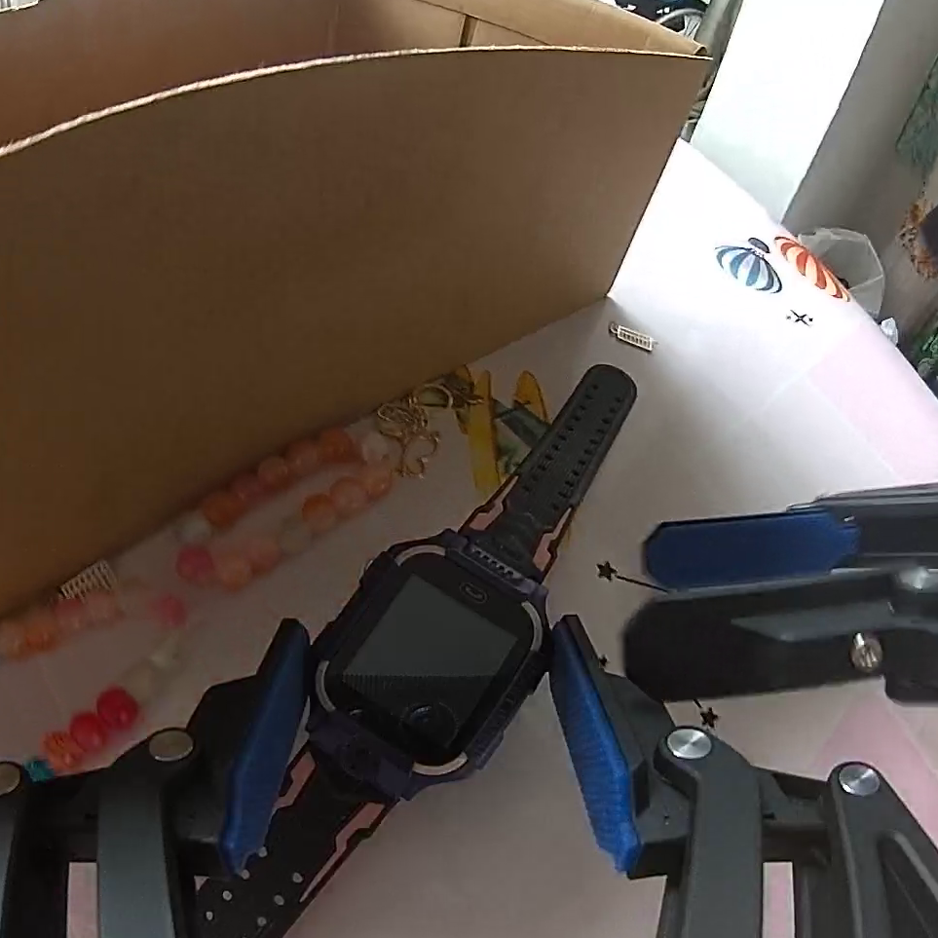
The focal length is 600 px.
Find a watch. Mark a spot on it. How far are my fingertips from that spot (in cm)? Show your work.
Where the fingertips would meet: at (429, 643), depth ≈ 13.1 cm
Watch: at (430, 658), depth ≈ 11.1 cm
Forward = object depth − fingertip depth = 11.1 − 13.1 = -2.0 cm
Right of the fingertips ≈ 0.0 cm
Down from the fingertips ≈ -0.2 cm
Total distance = √(forward² + right² + down²) = √((-2.0)² + 0.0² + (-0.2)²) = 2.0 cm
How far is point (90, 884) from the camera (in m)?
0.099
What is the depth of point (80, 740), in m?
0.118
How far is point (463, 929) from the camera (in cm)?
10.6
